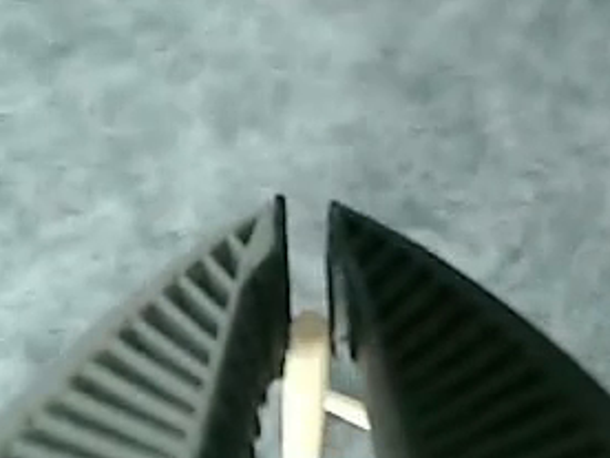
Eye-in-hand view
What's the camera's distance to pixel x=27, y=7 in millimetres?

~188 mm

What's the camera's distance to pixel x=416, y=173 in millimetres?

~201 mm

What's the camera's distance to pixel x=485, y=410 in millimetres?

~97 mm

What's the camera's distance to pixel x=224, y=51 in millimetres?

~190 mm

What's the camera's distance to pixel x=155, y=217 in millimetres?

~216 mm

